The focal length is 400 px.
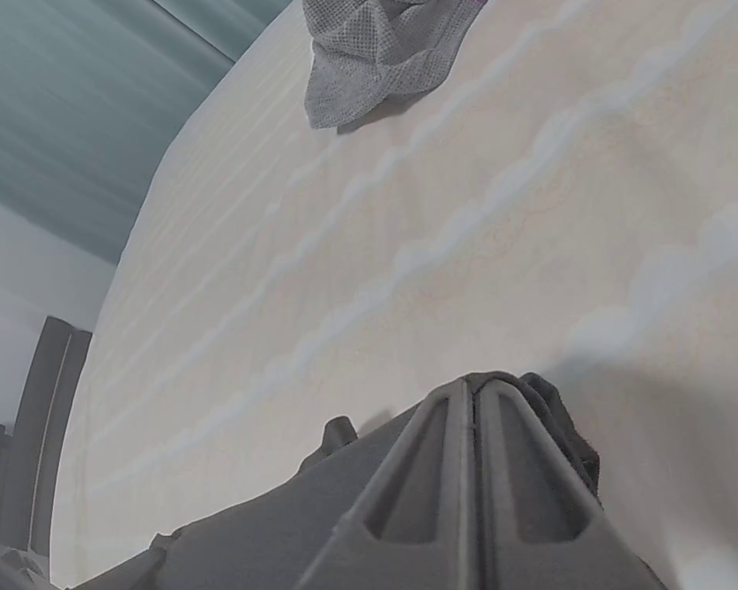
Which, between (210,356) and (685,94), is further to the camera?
(210,356)

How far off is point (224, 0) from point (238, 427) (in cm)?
151.2

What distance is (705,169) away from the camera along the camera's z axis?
9.3 cm

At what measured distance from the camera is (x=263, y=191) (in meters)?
0.378

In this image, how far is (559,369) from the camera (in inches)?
4.69

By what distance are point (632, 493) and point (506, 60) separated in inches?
7.96

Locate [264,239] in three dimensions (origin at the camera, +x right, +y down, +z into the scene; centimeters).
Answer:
(-8.6, -4.3, 32.9)

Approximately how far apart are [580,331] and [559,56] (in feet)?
0.434

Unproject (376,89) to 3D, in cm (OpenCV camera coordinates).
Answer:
(0.1, -12.6, 23.0)

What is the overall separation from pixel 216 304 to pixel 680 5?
38.6cm

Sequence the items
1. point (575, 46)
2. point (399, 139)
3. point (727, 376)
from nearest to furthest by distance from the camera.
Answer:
point (727, 376) → point (575, 46) → point (399, 139)

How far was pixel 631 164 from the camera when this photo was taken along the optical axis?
0.374 feet

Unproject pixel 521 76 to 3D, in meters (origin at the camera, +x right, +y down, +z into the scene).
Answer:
(0.074, -0.107, 0.168)

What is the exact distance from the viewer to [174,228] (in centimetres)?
63.8

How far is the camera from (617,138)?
120 millimetres

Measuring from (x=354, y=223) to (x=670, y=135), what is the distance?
0.172m

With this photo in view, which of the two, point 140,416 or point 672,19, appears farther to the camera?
point 140,416

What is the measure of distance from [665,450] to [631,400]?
0.66 inches

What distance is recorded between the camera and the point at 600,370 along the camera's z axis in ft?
0.357

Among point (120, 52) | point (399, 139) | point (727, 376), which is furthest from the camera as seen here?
point (120, 52)

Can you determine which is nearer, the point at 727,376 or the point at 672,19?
the point at 727,376

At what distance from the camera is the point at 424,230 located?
18.6 cm

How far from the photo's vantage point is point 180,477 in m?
0.305
